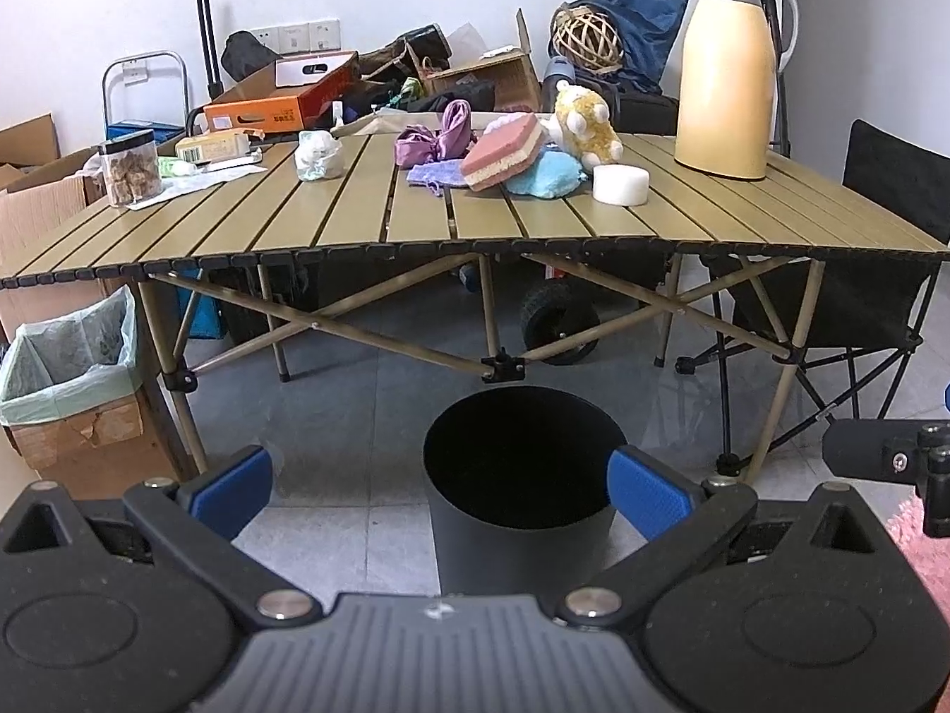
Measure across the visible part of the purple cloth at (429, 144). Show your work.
Real size: about 10.6 cm
Edge pixels: (397, 164), (470, 120)
Size in the image = sqrt((470 - 397)^2 + (164 - 120)^2) = 85 px
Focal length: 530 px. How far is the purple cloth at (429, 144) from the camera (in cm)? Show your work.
Depth = focal length * real size / size in the image = 530 * 10.6 / 85 = 66.1 cm
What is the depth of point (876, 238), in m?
0.453
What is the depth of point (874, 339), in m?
0.672
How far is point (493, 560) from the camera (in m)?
0.471
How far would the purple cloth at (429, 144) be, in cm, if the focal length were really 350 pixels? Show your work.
Depth = focal length * real size / size in the image = 350 * 10.6 / 85 = 43.6 cm
